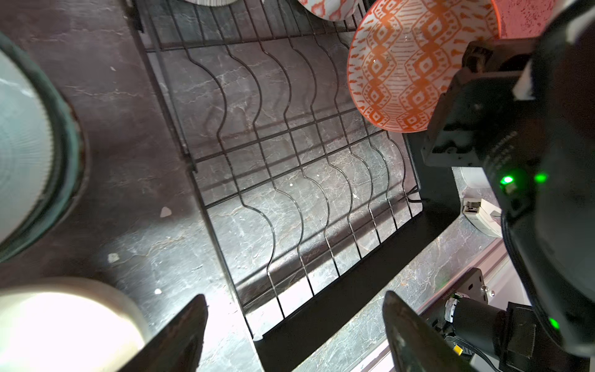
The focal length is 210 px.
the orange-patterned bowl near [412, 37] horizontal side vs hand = right
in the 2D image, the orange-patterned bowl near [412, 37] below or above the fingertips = above
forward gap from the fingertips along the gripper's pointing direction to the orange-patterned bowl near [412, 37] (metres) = 0.184
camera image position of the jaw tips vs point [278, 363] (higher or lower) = higher
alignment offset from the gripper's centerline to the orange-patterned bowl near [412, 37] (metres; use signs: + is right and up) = [0.120, 0.117]
